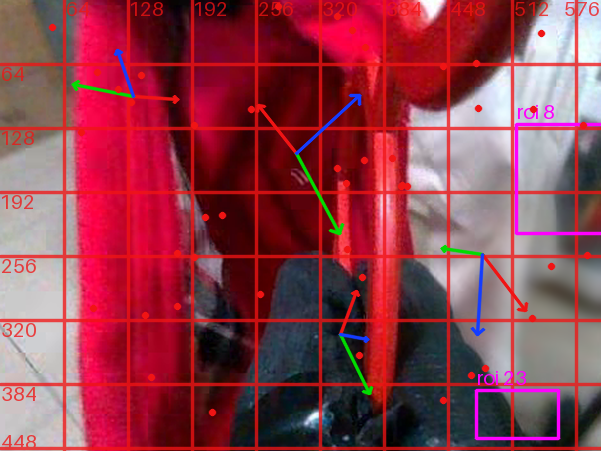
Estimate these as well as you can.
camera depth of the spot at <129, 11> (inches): 6
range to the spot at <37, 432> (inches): 34
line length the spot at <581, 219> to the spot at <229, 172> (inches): 36
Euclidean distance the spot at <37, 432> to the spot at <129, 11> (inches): 36
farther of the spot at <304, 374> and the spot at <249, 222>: spot at <249, 222>
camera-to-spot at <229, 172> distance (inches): 7
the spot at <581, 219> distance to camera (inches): 37
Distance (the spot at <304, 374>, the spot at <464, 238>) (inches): 17
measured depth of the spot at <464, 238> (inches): 18
